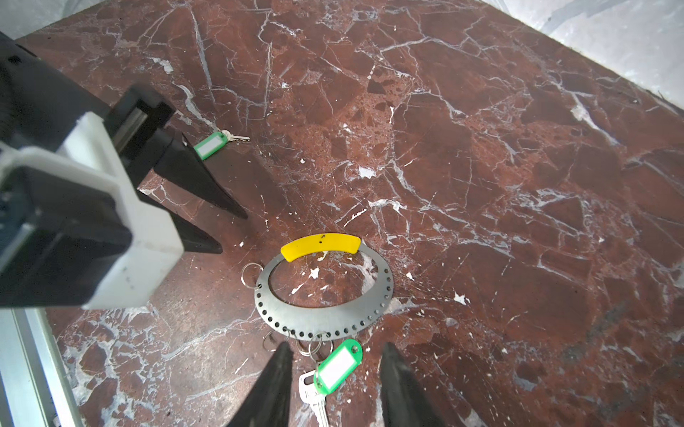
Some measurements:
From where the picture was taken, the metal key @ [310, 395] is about 8.0 in away.
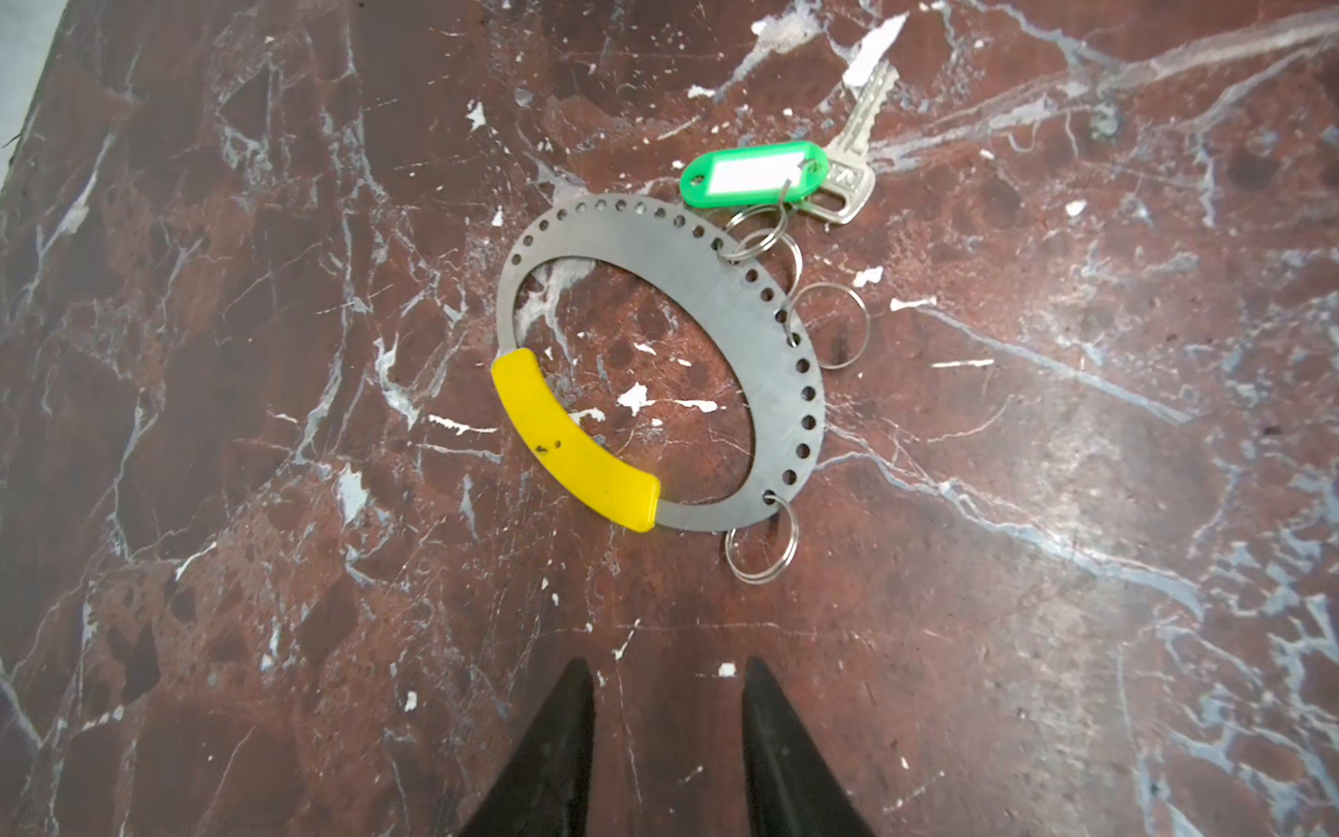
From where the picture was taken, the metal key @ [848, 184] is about 5.9 in away.
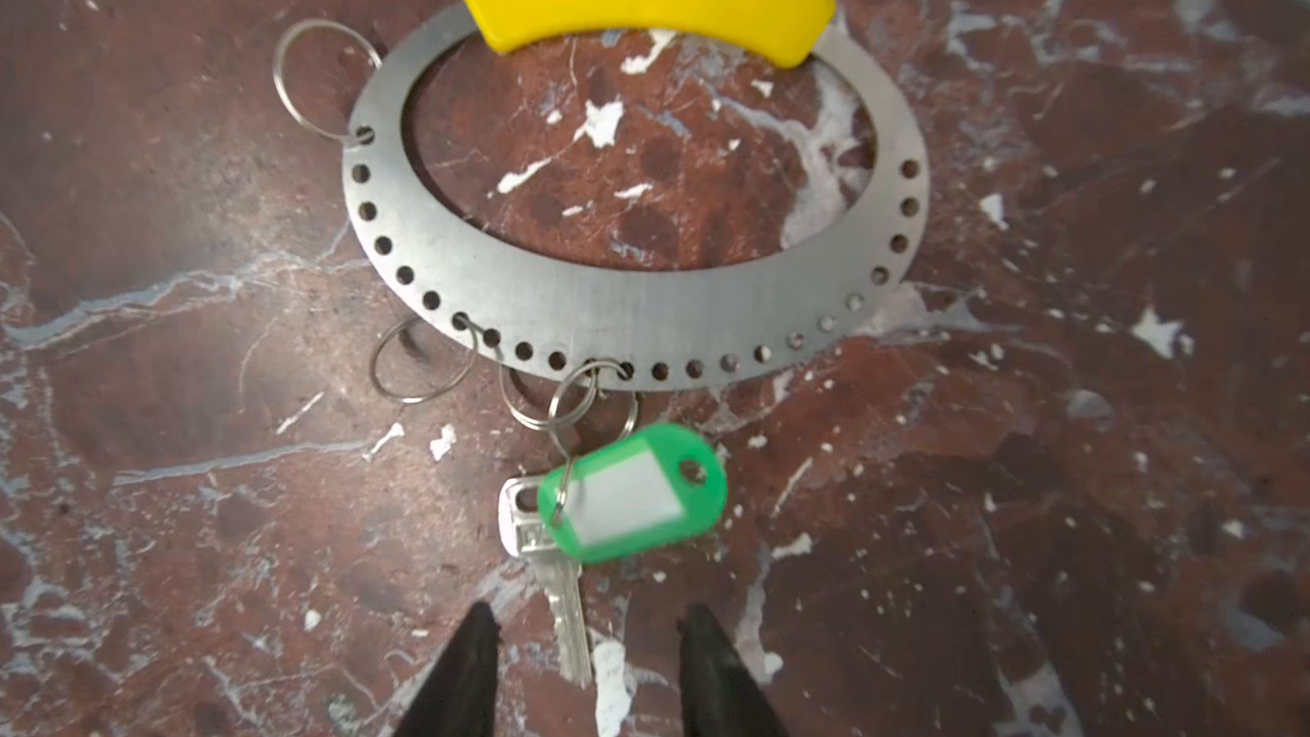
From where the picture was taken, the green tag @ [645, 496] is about 4.6 in away.
